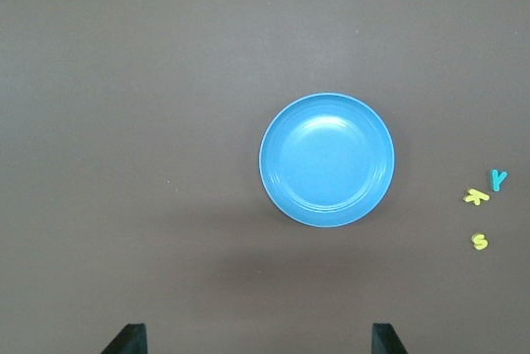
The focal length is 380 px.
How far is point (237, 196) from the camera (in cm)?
59.3
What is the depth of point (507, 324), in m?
0.627
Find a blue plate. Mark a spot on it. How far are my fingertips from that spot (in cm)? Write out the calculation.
Where the fingertips would meet: pixel (260, 332), depth ≈ 16.4 cm
Blue plate: pixel (328, 161), depth ≈ 57.7 cm
Forward = object depth - fingertip depth = 57.7 - 16.4 = 41.3 cm
Right of the fingertips ≈ 7.6 cm
Down from the fingertips ≈ -10.2 cm
Straight-line distance = √(forward² + right² + down²) = √(41.3² + 7.6² + (-10.2)²) = 43.2 cm
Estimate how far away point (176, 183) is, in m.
0.591
